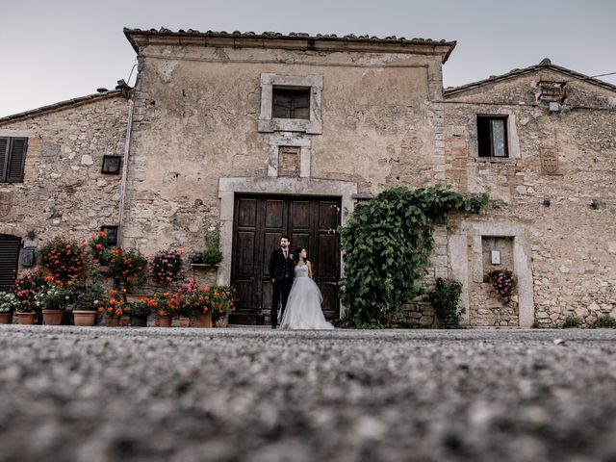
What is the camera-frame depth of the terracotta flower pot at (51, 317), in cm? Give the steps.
Opposite edges: (42, 317), (63, 317)
Physical size parallel to the image plane ≈ 34.4 cm
Size in the image = 63 − 42 = 21 px
Focal length ≈ 500 px
Depth = focal length × physical size ÷ size in the image = 500 × 34.4 ÷ 21 = 819.0 cm
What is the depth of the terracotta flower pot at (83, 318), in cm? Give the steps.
Opposite edges: (73, 317), (95, 317)
Physical size parallel to the image plane ≈ 36.2 cm
Size in the image = 95 − 73 = 22 px
Depth = focal length × physical size ÷ size in the image = 500 × 36.2 ÷ 22 = 822.7 cm
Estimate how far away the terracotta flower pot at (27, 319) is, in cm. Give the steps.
Opposite edges: (16, 316), (36, 316)
Physical size parallel to the image plane ≈ 31.8 cm
Size in the image = 36 − 16 = 20 px
Depth = focal length × physical size ÷ size in the image = 500 × 31.8 ÷ 20 = 795.0 cm
